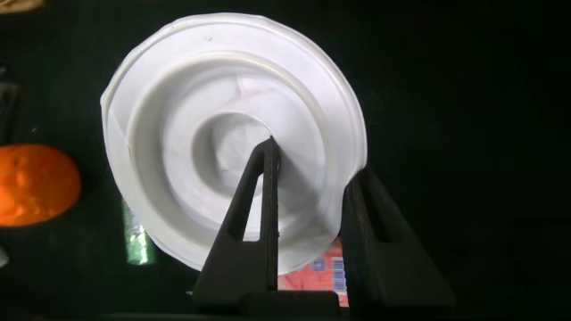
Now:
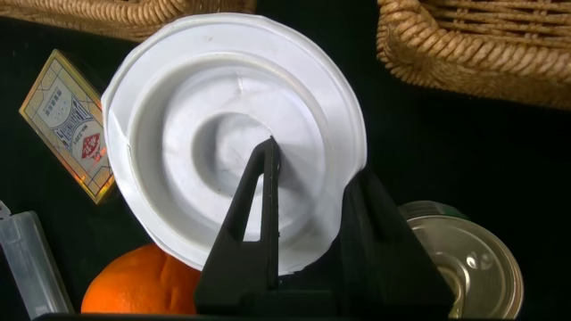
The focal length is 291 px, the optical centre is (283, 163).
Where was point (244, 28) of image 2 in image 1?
moved
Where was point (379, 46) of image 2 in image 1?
out of view
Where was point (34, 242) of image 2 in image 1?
out of view
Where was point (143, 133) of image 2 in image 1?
moved
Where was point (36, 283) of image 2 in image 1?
out of view
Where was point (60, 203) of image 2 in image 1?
out of view
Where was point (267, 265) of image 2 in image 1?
on the gripper
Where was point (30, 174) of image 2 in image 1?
out of view
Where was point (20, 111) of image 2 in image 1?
out of view
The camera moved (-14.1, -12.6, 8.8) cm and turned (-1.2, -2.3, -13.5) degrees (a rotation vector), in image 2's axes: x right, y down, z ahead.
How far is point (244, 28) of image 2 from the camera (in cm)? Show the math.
Same point in image 1: it moved, so can't triangulate
Estimated depth: about 11.0 cm
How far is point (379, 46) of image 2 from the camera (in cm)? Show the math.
Same point in image 1: out of view, so can't triangulate
Estimated depth: about 15.2 cm
